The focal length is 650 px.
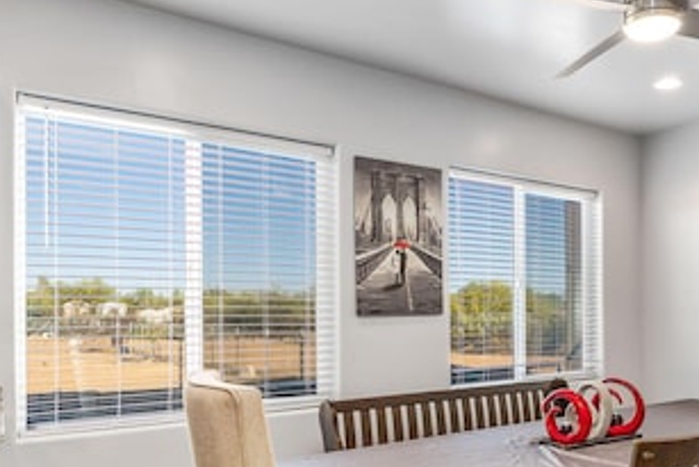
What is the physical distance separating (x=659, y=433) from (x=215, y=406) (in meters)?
1.93

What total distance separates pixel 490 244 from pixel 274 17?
6.46 ft

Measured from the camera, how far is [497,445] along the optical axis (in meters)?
2.44

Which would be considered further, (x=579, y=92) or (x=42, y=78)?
(x=579, y=92)

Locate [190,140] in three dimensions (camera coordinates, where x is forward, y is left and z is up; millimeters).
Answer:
(3468, 759, 439)

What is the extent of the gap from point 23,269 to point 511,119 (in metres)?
3.03

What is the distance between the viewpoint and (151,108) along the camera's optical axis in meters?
3.32

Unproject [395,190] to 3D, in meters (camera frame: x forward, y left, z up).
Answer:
(3.88, -0.29, 0.24)

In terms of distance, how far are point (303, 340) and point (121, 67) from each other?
5.15 feet

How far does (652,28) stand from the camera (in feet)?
7.48

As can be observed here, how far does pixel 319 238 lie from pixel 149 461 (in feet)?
4.70

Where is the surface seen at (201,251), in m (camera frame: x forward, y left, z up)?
(3.41, 0.71, -0.11)

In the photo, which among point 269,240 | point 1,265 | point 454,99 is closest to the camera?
point 1,265

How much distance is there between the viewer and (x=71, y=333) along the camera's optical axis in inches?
122

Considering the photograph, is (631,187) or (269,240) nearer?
(269,240)

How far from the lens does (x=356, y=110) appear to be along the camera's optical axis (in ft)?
12.6

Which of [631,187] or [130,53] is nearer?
[130,53]

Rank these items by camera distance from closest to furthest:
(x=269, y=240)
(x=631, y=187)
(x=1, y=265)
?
1. (x=1, y=265)
2. (x=269, y=240)
3. (x=631, y=187)

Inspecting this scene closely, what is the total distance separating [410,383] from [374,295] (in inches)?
23.2

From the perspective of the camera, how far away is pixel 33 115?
10.3ft

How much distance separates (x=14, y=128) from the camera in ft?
10.0

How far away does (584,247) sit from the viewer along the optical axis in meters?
4.84

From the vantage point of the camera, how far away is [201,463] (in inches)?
69.0
